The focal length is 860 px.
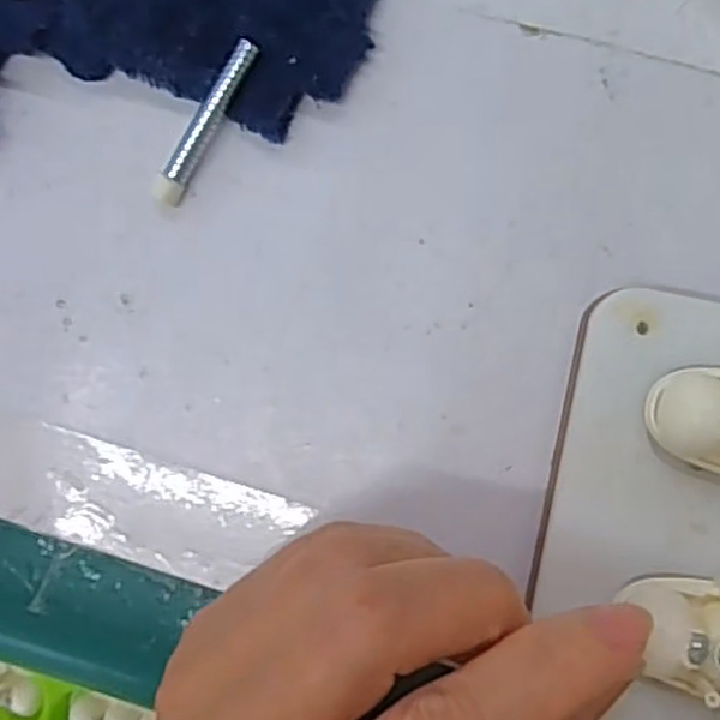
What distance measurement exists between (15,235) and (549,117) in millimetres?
141

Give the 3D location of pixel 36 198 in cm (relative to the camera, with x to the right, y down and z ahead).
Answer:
(-8.4, -4.2, 22.8)

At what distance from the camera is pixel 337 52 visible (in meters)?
0.210

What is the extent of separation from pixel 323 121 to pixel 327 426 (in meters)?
0.077

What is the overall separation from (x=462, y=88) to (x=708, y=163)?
0.064 m

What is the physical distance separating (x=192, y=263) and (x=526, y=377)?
8.9 cm

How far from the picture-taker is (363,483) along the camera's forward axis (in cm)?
21.6

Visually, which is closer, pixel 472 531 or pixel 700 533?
pixel 700 533

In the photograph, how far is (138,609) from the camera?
0.223m

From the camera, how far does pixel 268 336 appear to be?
8.64 inches

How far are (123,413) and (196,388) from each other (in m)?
0.019

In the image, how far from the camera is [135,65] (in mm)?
214

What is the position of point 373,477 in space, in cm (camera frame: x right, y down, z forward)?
(0.4, 2.9, 21.6)

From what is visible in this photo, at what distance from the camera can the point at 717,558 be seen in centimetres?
18.7

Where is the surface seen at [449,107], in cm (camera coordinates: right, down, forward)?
(2.3, -6.4, 21.4)

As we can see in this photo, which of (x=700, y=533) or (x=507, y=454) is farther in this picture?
(x=507, y=454)

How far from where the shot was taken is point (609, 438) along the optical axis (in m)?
0.191

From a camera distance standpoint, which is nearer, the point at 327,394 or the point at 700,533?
the point at 700,533

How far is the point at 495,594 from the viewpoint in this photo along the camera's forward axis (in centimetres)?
15.6

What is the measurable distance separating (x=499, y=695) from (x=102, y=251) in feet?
0.478

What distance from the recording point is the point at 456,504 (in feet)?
0.700
